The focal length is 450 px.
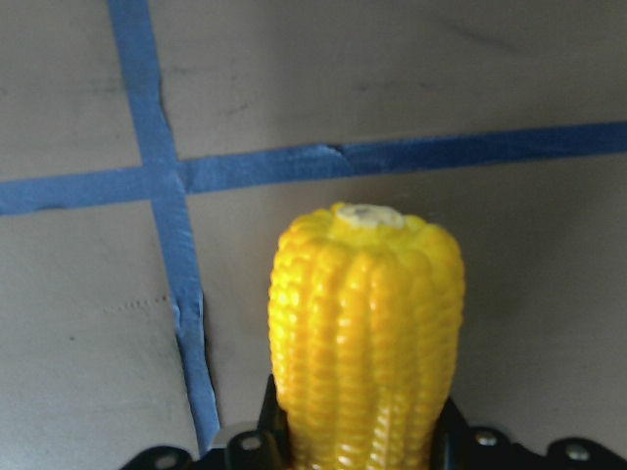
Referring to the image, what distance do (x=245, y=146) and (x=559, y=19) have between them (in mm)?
97

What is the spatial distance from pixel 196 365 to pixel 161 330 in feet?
0.058

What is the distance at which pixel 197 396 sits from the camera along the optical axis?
16.0cm

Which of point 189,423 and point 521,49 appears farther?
point 189,423

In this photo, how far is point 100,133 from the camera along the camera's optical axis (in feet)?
0.420

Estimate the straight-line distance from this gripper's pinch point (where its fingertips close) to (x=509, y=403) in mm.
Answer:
64

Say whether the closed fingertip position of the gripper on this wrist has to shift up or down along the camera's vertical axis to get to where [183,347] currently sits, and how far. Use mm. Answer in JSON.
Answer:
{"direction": "up", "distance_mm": 20}

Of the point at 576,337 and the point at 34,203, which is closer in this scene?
the point at 34,203

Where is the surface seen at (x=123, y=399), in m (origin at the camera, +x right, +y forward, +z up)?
(-0.068, 0.158, -0.058)

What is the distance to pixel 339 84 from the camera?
0.425ft

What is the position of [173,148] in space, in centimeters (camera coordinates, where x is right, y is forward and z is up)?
(-4.2, 13.1, 2.5)

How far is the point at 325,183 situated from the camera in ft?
0.455

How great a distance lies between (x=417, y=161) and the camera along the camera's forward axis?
139 mm

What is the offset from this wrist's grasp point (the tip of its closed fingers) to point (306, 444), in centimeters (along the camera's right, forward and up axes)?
(-1.5, -4.3, 0.4)

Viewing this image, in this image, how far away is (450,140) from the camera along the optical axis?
5.42 inches

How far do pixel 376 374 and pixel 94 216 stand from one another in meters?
0.094

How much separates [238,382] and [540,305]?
11.0 centimetres

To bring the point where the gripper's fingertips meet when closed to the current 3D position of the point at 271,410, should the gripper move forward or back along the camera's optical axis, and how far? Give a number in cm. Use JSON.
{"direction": "back", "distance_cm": 3.7}

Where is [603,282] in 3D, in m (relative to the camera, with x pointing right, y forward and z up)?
(0.101, 0.160, -0.017)

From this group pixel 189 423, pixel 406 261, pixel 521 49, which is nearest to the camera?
pixel 406 261

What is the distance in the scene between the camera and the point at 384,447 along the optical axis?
11.3 cm

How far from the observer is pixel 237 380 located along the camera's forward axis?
16.0 cm

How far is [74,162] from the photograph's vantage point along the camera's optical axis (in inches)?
5.12

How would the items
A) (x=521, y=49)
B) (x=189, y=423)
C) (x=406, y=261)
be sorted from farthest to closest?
(x=189, y=423) > (x=521, y=49) > (x=406, y=261)

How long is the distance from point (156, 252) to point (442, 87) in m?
0.100

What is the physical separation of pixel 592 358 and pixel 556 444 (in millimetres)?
81

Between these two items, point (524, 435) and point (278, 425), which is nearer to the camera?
point (278, 425)
